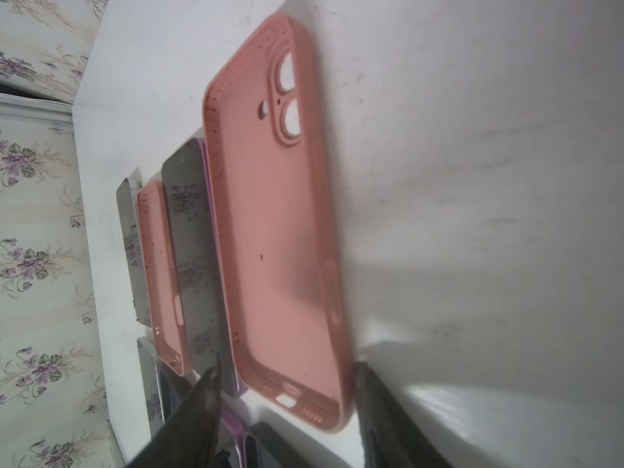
left or right from the fingertips to the bare black phone at 190,242 = left
fingers to the bare black phone at 190,242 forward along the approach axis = 0.096m
